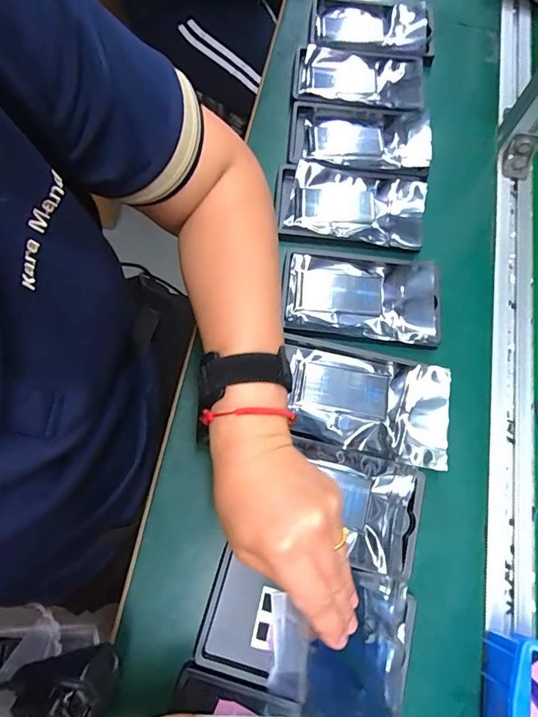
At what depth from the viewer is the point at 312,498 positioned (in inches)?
10.62

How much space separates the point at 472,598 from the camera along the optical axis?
37.5cm

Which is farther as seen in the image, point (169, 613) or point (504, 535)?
point (504, 535)

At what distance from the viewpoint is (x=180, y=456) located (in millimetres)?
399

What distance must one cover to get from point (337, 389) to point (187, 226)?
0.201 meters

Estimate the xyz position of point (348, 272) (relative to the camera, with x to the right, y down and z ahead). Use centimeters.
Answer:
(8.3, -9.0, 46.6)

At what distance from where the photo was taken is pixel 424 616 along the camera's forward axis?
365 mm

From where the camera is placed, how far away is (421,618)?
36.4 cm

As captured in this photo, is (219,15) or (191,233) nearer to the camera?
(191,233)

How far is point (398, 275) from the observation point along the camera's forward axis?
0.457 metres

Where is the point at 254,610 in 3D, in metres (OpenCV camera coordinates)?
(-0.012, 0.206, 0.367)

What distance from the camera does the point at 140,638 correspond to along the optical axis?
0.351 metres

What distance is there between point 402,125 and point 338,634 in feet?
1.682

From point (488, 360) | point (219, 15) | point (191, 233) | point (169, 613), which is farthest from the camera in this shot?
point (219, 15)

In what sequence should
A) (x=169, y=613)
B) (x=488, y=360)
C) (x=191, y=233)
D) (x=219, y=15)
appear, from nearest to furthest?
1. (x=191, y=233)
2. (x=169, y=613)
3. (x=488, y=360)
4. (x=219, y=15)

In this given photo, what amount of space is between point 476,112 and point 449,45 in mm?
123

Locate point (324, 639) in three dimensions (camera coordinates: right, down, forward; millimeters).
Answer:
(33, 167, 266)

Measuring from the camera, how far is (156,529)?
0.381 metres

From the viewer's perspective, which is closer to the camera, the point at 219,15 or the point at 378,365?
the point at 378,365

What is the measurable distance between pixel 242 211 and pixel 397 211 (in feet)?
0.779

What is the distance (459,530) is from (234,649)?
0.703 ft

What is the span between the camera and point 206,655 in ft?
1.134

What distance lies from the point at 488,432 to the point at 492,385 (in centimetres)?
4.9
